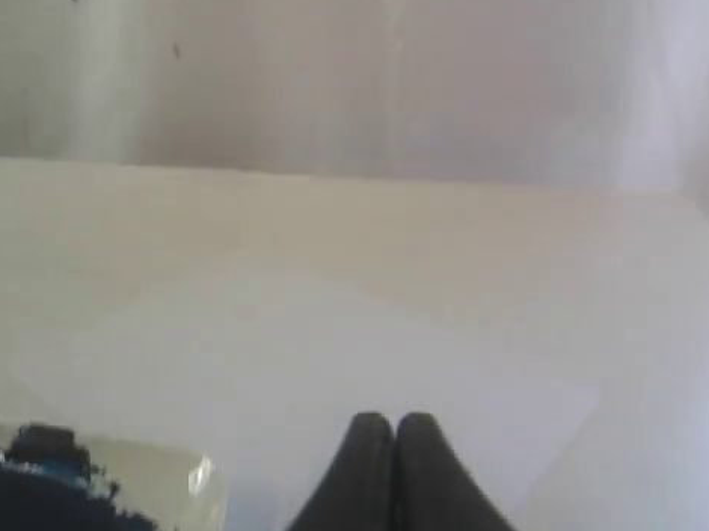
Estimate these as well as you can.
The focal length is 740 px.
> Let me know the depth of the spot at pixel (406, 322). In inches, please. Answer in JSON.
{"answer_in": 20.4}
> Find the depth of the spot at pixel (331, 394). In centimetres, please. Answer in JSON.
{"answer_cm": 44.7}
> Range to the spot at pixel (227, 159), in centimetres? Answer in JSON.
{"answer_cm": 83.5}
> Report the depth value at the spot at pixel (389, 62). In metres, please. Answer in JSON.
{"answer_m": 0.774}
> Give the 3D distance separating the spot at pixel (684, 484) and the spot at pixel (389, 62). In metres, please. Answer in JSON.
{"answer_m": 0.525}
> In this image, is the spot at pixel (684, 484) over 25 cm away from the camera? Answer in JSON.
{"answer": true}
